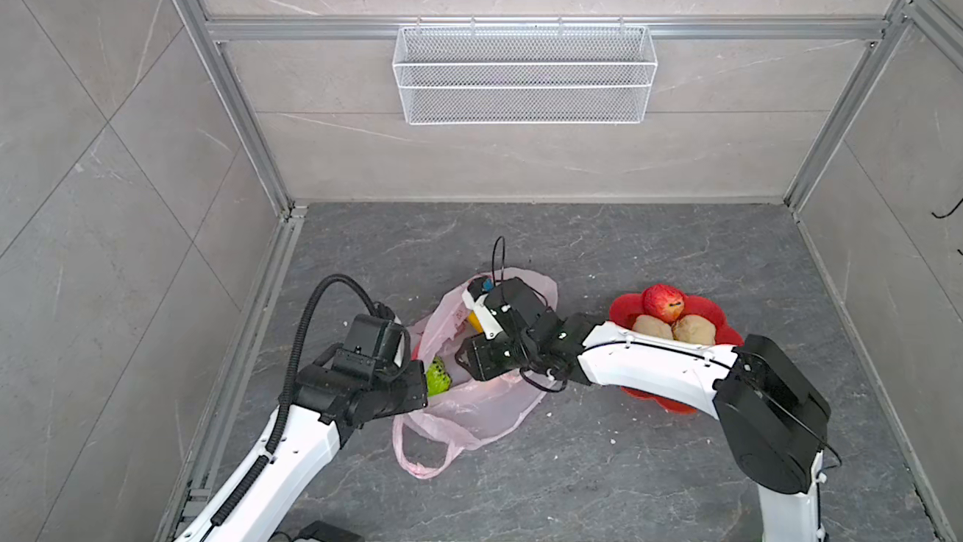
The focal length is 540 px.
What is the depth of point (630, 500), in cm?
82.7
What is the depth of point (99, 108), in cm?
72.6
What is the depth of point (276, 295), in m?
1.077
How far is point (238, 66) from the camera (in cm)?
101.3
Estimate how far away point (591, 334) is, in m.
0.649
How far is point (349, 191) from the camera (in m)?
1.245
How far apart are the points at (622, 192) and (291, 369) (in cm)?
89.3
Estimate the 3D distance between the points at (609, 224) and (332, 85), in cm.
64.2
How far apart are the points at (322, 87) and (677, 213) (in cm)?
80.0
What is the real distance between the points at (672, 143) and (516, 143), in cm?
33.3
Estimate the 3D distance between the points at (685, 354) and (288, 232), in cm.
96.0
